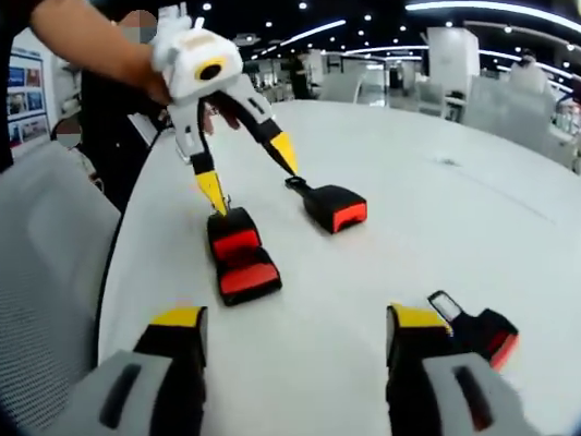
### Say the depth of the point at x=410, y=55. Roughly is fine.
Approximately 407 centimeters.

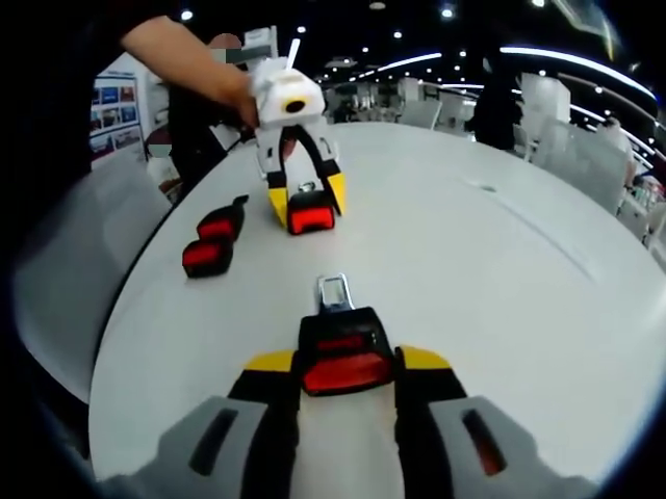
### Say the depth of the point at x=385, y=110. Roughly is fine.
Approximately 506 centimeters.

